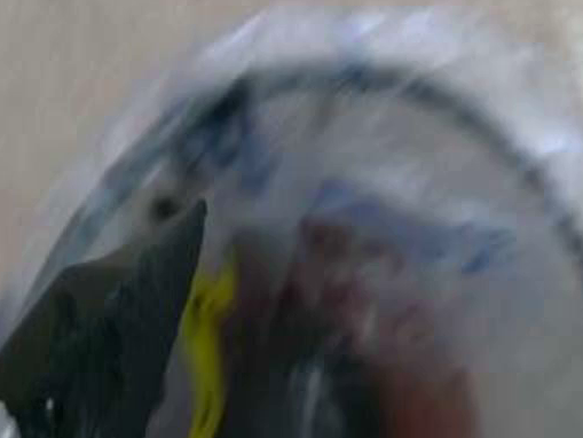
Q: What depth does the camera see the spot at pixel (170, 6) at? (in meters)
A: The camera is separated from the spot at pixel (170, 6) by 0.473 m.
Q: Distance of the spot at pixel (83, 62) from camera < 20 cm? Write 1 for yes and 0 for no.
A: 0
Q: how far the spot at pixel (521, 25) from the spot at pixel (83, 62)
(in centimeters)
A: The spot at pixel (521, 25) and the spot at pixel (83, 62) are 41.1 cm apart.
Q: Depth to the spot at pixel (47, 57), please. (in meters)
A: Measured from the camera, the spot at pixel (47, 57) is 0.442 m away.
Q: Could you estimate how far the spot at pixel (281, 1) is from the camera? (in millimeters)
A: The spot at pixel (281, 1) has a depth from the camera of 507 mm.
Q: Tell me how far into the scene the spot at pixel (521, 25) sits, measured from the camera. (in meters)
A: The distance from the camera to the spot at pixel (521, 25) is 0.553 m.
